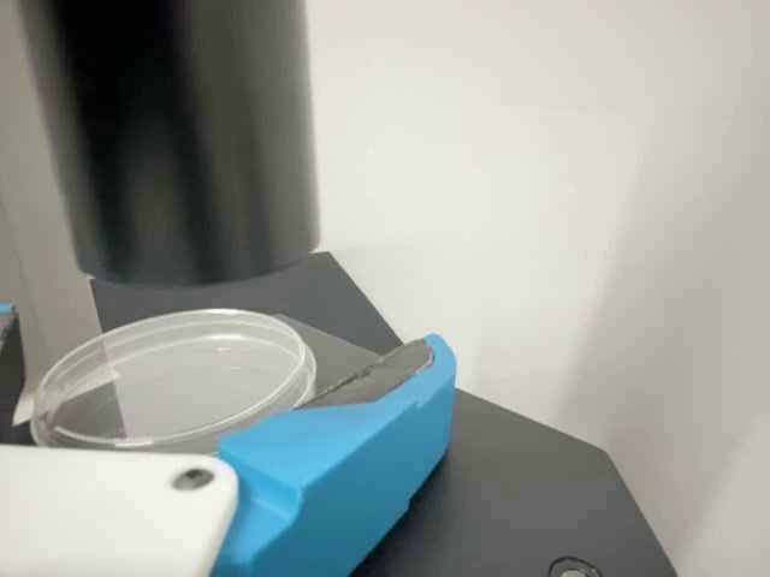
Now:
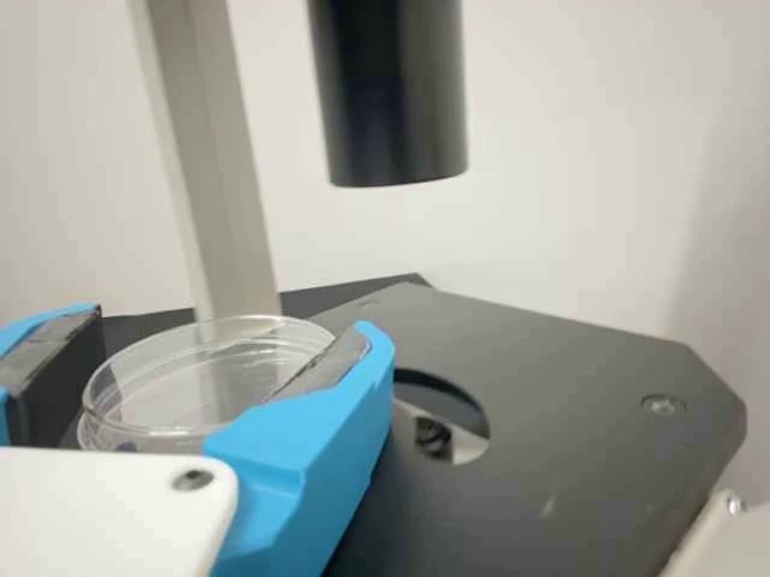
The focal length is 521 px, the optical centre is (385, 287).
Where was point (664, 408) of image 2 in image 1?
out of view
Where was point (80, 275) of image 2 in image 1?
out of view
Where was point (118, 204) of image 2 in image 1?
out of view
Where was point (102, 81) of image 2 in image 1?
out of view
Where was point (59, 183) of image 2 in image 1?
out of view
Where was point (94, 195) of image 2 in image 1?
out of view
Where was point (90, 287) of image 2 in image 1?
out of view
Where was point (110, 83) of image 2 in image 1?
out of view
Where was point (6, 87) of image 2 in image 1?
out of view
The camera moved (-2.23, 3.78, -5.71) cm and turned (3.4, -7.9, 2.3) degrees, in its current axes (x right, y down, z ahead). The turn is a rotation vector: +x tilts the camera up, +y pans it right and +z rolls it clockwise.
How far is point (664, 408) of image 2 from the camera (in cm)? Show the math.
In image 1: out of view, so can't triangulate
Estimated depth ≈ 15.6 cm
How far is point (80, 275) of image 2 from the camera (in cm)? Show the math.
In image 1: out of view, so can't triangulate
Estimated depth ≈ 92.2 cm
